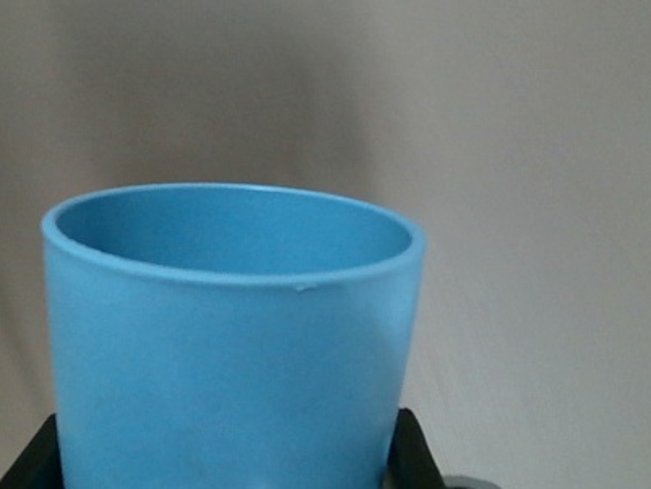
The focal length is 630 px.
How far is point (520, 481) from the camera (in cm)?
26.5
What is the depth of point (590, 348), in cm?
25.9
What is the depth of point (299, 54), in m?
0.26
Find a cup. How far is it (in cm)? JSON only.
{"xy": [231, 319], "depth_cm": 10.3}
